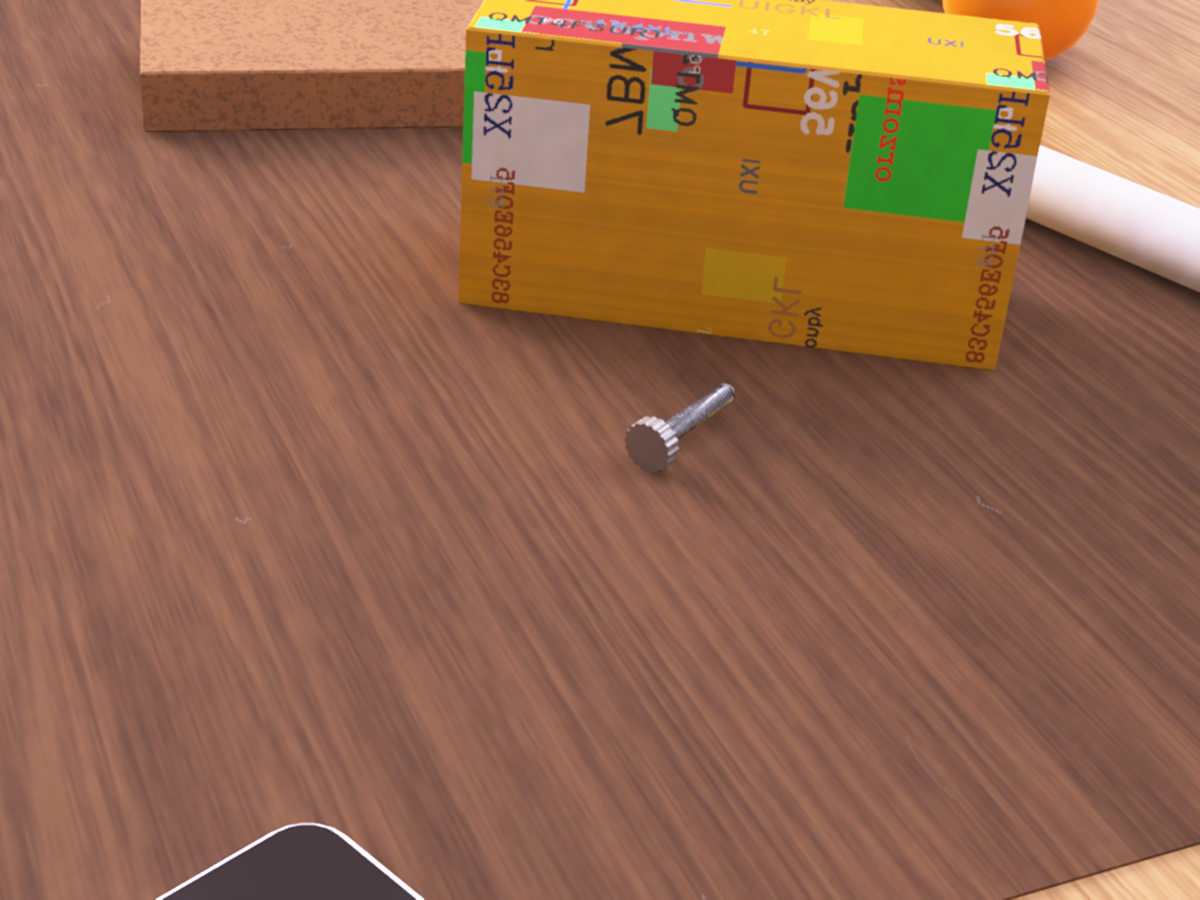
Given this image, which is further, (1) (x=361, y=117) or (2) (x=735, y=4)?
(1) (x=361, y=117)

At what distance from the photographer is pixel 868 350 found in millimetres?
568

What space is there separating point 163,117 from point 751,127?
24.4 cm

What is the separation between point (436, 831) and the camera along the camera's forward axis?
38.5cm

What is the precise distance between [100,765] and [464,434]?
6.12 inches

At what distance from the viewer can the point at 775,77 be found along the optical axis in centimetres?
52.9

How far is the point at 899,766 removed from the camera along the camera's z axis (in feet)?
1.349

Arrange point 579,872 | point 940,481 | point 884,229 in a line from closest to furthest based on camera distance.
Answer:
point 579,872 < point 940,481 < point 884,229

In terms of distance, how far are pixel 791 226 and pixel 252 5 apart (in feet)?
0.929

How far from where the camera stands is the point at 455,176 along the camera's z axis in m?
0.663

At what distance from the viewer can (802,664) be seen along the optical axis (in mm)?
440

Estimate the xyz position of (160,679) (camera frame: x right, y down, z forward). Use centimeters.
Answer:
(-9.8, 5.1, 42.0)

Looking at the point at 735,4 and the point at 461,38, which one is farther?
the point at 461,38

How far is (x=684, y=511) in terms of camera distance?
491 millimetres

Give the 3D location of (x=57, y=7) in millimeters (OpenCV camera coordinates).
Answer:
(-224, -183, 782)

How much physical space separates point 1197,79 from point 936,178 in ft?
1.034

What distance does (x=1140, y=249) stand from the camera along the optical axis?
620mm

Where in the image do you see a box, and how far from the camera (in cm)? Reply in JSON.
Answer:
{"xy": [752, 170], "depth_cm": 54.4}
